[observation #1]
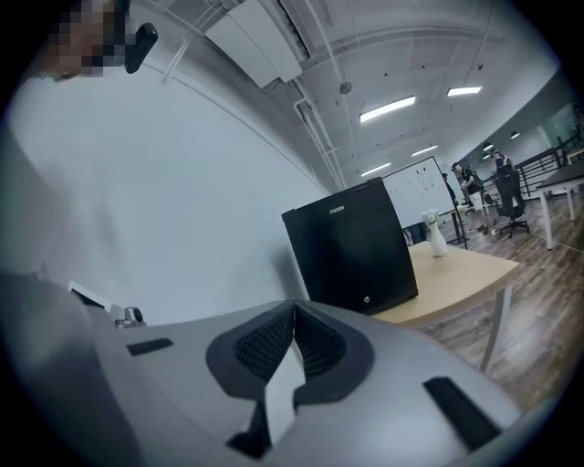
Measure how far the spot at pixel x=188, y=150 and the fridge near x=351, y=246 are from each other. roughly 770 millimeters
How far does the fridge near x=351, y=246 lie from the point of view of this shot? roughly 474 millimeters
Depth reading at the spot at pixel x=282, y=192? roughly 1144 millimeters
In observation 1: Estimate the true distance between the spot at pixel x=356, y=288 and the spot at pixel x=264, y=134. roughly 1511 millimeters
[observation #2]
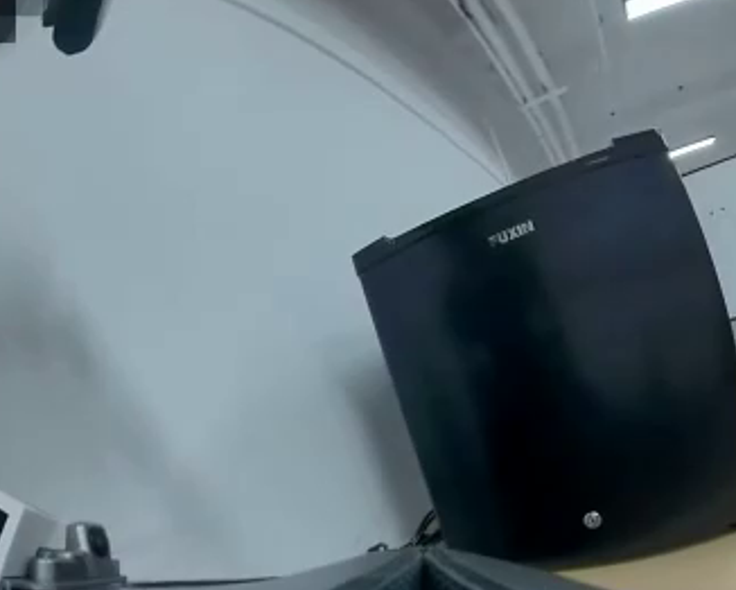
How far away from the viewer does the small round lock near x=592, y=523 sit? roughly 288 millimeters
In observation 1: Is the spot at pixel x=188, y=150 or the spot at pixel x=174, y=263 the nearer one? the spot at pixel x=174, y=263
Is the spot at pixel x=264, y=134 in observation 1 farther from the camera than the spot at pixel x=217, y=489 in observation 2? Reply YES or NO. YES
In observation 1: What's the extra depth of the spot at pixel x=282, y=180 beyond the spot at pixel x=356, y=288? roughly 787 millimeters
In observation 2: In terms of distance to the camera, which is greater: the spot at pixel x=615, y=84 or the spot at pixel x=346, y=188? the spot at pixel x=615, y=84
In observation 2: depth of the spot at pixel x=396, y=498 roughly 594 millimeters
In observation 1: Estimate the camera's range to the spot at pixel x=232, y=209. roughly 593 millimeters
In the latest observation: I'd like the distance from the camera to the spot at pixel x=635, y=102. roughly 3741 millimeters
